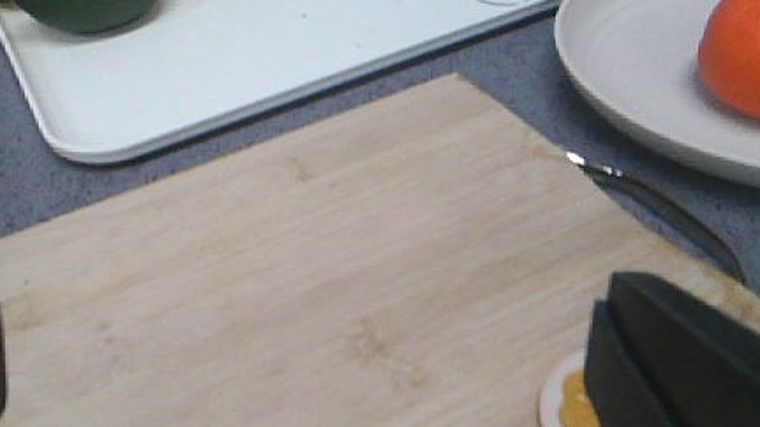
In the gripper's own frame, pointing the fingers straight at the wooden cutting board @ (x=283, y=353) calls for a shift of 1mm to the left and 97mm down.
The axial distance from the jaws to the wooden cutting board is 146mm.
